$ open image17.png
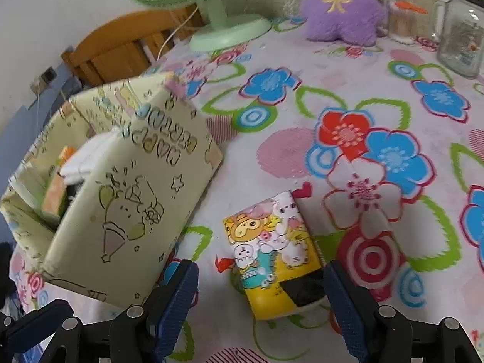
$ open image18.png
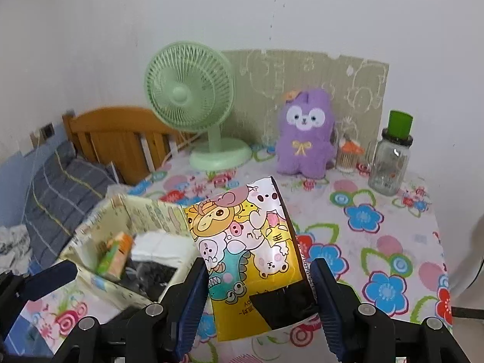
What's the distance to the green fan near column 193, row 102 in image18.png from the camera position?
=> 17.4 in.
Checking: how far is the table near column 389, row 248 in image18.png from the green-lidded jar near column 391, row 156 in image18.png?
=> 7.8 in.
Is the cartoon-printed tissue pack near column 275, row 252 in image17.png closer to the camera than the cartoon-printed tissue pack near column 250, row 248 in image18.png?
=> No.
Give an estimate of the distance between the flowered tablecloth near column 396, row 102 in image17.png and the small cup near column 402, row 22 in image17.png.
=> 8.2 in.
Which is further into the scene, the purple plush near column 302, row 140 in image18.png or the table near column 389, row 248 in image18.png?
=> The purple plush.
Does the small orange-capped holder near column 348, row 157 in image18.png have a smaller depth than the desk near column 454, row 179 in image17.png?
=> No.
